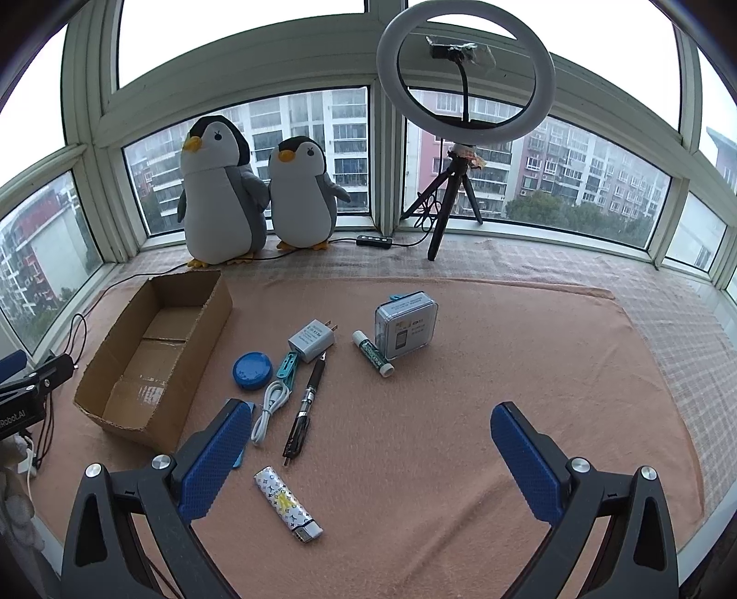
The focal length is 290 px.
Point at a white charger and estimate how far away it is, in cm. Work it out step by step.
Pixel: (311, 341)
Endpoints: (302, 328), (322, 353)
Span in pixels = √((322 − 302)² + (353 − 328)²) = 32 px
True span ≈ 4.0 cm
Depth = focal length × true span ÷ span in pixels = 290 × 4.0 ÷ 32 = 36.2 cm
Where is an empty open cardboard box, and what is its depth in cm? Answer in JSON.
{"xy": [152, 350], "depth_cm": 34.3}
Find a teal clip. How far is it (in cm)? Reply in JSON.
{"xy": [287, 367], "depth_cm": 31.0}
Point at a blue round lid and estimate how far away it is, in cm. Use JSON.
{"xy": [251, 371], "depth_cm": 31.3}
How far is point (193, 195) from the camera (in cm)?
42.0
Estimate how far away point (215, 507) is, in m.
0.20
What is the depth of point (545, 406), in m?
0.28
